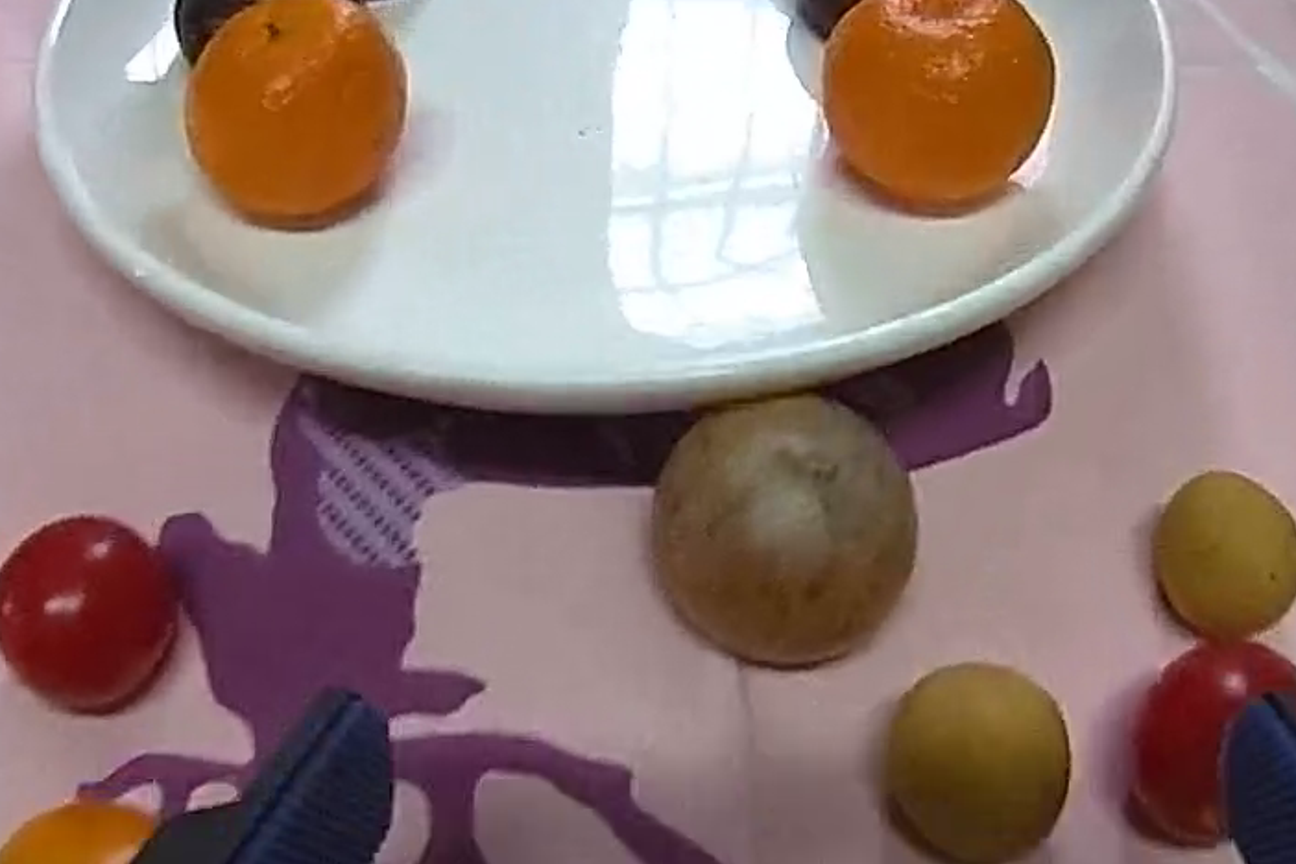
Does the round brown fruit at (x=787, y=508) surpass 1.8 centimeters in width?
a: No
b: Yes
b: Yes
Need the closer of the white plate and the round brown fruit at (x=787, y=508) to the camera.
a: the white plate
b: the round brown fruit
b: the round brown fruit
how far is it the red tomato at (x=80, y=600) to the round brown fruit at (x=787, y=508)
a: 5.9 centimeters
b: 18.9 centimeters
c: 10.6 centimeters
c: 10.6 centimeters
